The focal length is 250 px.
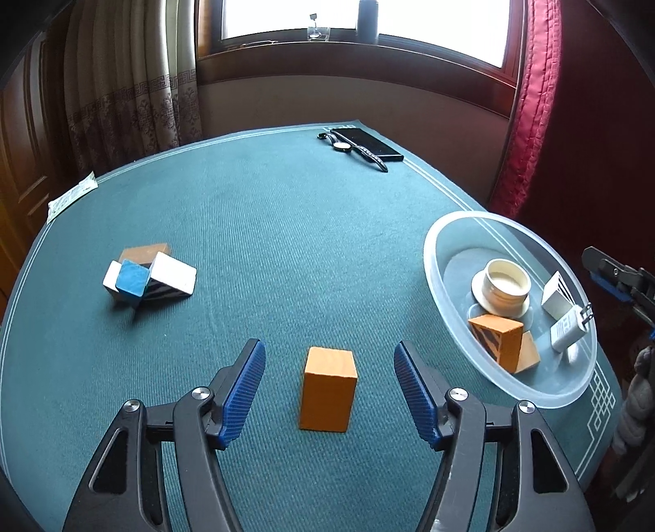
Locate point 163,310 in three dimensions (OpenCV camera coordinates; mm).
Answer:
(-139, 28, 180)

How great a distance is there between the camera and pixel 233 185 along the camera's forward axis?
0.311 metres

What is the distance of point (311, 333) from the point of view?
0.180 metres

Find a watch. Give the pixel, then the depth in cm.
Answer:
[344, 145], 40.7 cm

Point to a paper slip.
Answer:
[72,197]

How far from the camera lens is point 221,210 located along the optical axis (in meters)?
0.272

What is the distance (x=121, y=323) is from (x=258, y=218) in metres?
0.180

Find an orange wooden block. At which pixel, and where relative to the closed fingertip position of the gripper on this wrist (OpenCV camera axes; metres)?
(328, 389), offset (0.001, 0.026, -0.003)

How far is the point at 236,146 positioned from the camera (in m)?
0.408

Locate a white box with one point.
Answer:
[556,296]

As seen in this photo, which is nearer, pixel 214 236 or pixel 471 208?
pixel 214 236

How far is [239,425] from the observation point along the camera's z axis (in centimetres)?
7.7

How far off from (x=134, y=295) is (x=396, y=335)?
212mm

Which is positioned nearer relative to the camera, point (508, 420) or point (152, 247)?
point (508, 420)

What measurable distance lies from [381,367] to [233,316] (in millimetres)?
117

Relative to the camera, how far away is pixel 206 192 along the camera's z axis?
29.7cm

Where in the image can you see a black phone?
(367,143)

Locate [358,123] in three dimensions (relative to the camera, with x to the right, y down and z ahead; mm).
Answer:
(77, -382, 538)

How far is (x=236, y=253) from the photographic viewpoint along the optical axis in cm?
22.7

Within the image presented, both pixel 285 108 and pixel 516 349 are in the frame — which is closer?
pixel 516 349

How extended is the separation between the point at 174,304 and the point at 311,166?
27.9 centimetres

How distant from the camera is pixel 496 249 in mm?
260

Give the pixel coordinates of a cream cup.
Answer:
[506,285]
